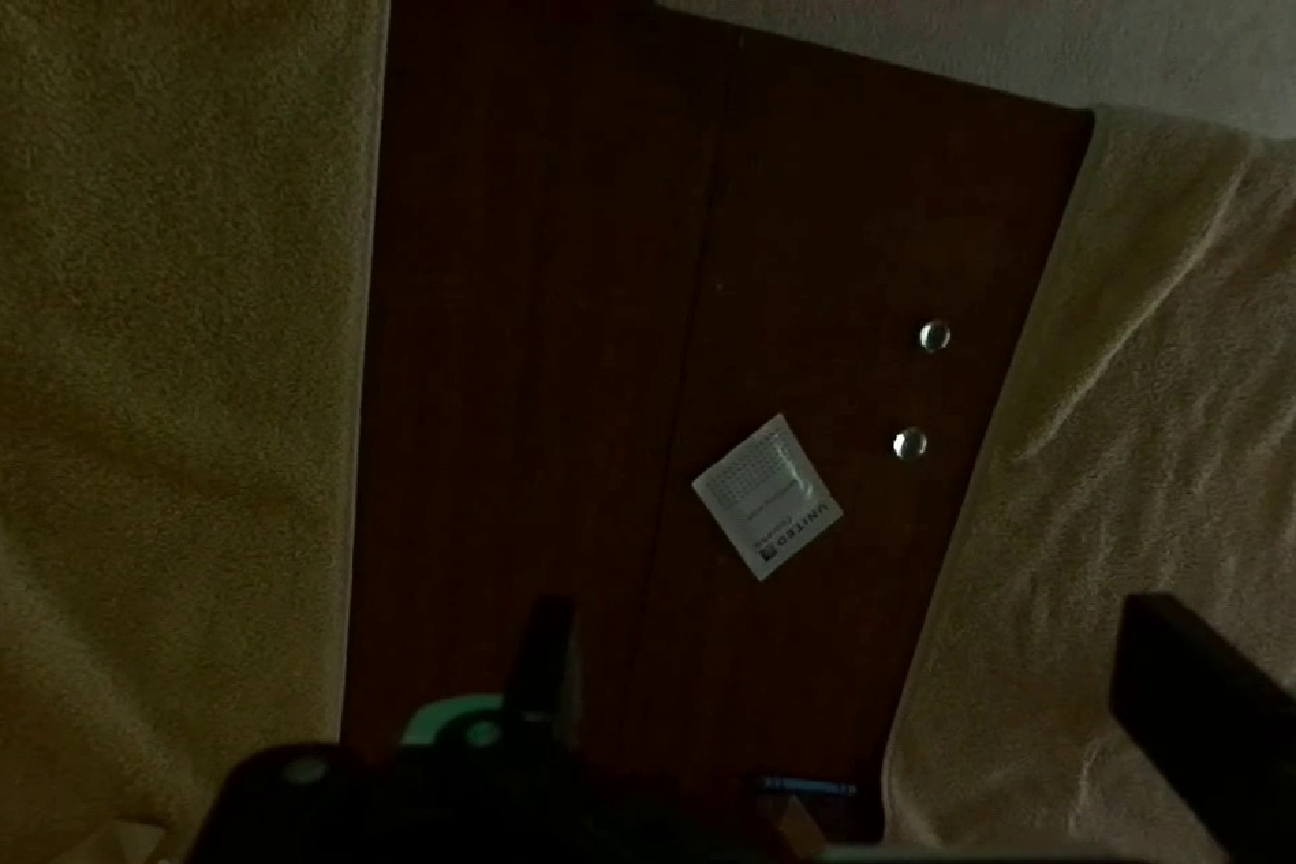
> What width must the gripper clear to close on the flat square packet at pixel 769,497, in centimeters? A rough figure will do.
6 centimetres.
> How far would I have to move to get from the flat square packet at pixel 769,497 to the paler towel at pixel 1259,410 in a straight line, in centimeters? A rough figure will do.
36 centimetres.
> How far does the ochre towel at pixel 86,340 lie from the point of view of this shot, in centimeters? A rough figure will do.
41 centimetres.
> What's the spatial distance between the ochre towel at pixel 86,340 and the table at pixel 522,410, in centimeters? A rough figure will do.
19 centimetres.
